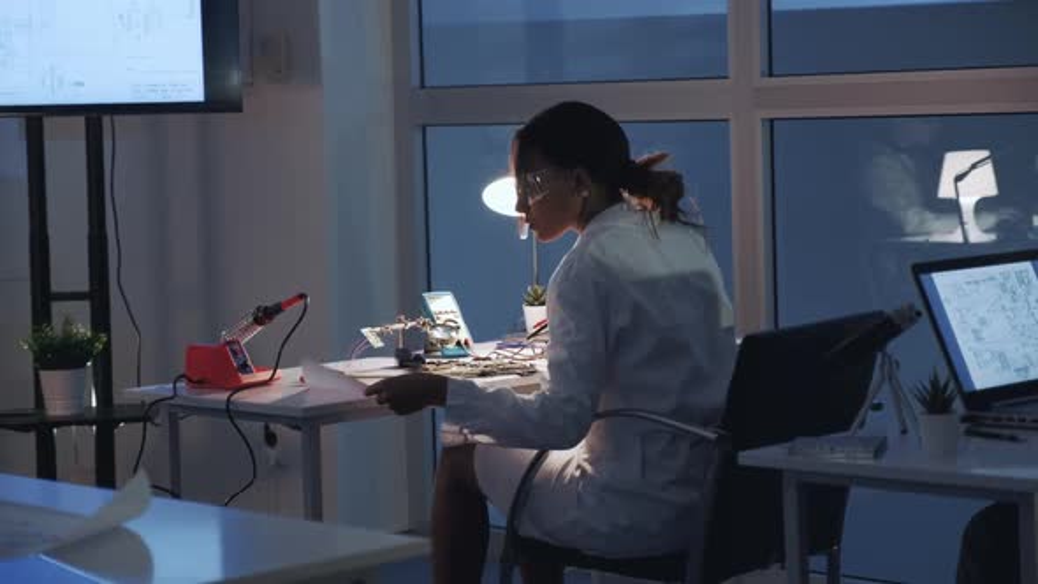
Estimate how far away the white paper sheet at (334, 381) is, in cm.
366.8
